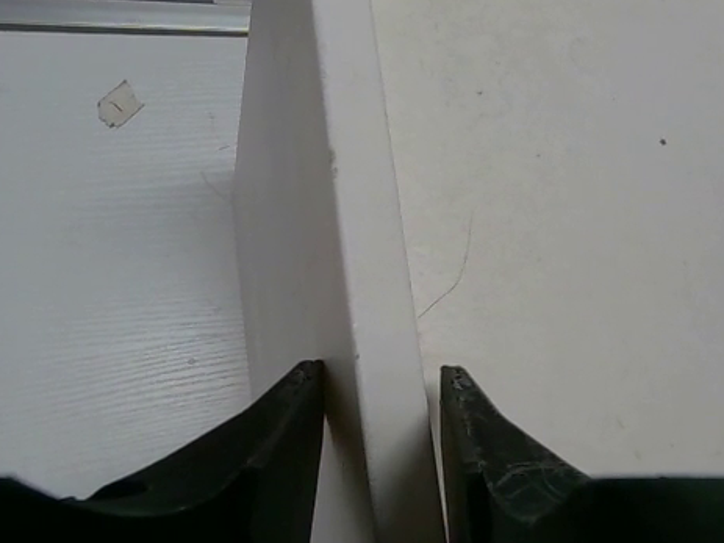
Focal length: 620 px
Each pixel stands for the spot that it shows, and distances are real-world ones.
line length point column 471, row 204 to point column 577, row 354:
2 in
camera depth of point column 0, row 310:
14 in
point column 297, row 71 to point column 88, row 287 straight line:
11 in
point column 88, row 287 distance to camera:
15 in
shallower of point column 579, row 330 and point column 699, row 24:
Point column 579, row 330
